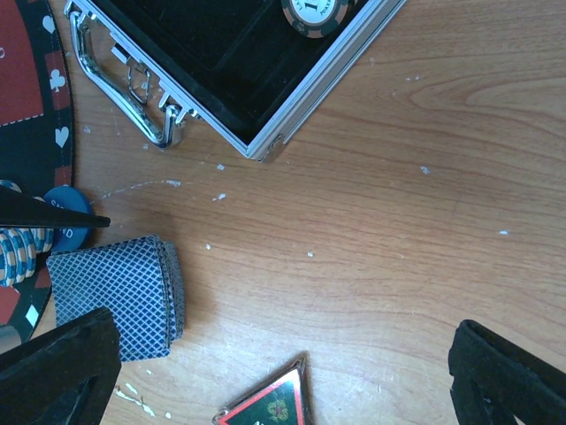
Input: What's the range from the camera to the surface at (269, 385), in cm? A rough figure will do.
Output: Roughly 19 cm.
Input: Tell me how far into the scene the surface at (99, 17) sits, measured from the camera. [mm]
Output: Looks like 198 mm.
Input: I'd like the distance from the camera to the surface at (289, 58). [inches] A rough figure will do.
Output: 8 in, roughly.
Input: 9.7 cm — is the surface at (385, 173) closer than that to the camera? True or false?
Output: False.
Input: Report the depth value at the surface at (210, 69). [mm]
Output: 192 mm from the camera.
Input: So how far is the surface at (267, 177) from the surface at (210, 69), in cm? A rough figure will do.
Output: My estimate is 7 cm.
